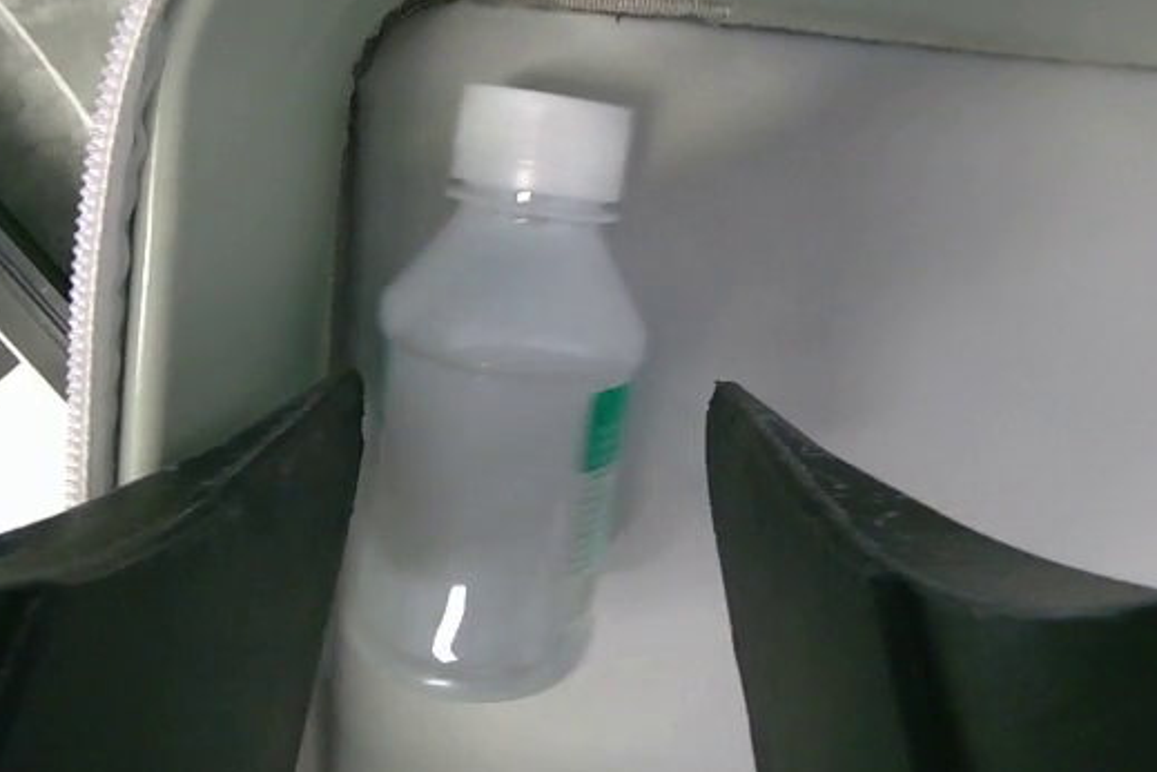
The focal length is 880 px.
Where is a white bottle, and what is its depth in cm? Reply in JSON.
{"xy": [513, 331], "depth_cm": 13.2}
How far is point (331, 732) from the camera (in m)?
0.194
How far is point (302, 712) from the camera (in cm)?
11.8
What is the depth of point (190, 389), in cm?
10.7
